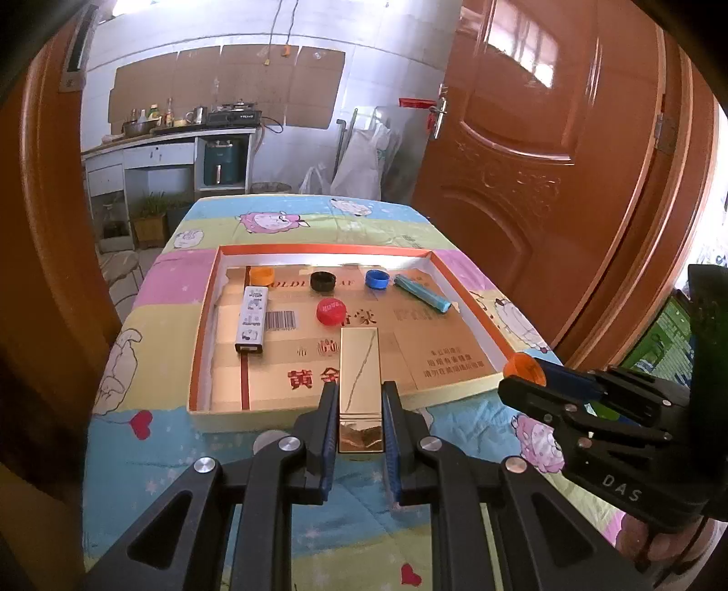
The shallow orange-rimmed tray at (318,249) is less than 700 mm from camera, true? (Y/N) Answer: Y
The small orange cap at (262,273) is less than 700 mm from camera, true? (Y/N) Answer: Y
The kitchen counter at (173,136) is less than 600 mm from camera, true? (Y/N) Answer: N
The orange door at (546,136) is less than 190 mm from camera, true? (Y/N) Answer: N
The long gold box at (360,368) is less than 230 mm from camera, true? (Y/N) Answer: Y
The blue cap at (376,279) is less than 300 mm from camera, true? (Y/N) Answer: N
